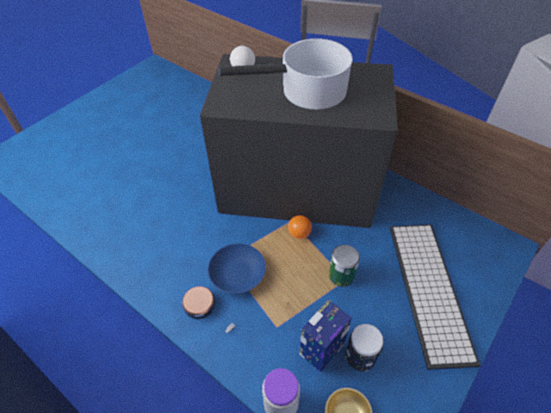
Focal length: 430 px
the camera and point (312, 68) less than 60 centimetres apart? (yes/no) No
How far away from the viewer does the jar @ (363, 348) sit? 98.3 centimetres
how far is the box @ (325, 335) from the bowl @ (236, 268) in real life 38.2 centimetres
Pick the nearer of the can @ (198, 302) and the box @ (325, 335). The box
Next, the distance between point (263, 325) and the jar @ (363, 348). 28.1 centimetres
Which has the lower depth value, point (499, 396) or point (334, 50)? Point (334, 50)
